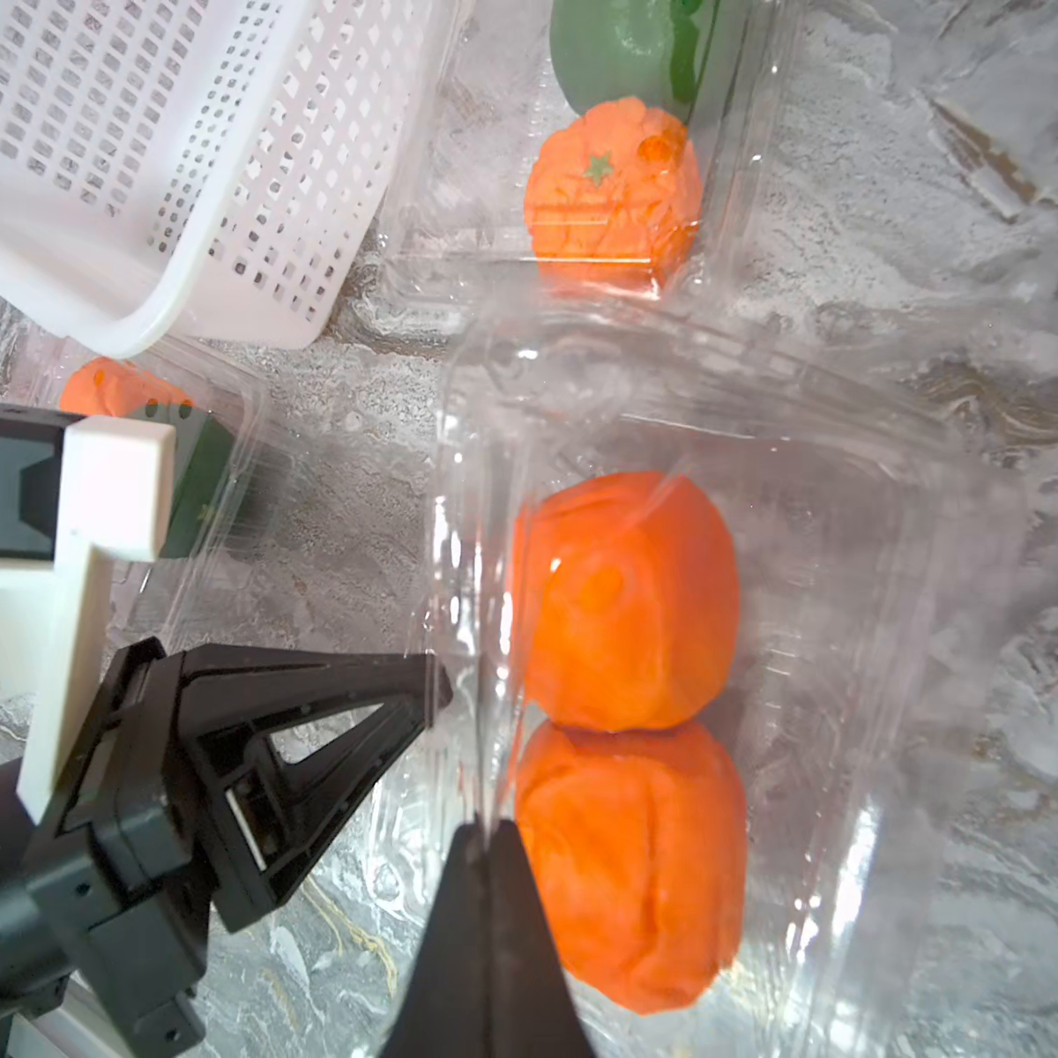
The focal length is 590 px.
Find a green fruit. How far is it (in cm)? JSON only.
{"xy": [627, 49], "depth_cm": 20.1}
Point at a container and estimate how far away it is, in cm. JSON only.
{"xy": [156, 156], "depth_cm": 39.0}
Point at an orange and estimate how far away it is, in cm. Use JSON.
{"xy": [627, 582], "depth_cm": 16.2}
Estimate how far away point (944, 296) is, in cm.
19.8
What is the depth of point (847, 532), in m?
0.202
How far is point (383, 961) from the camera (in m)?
0.255
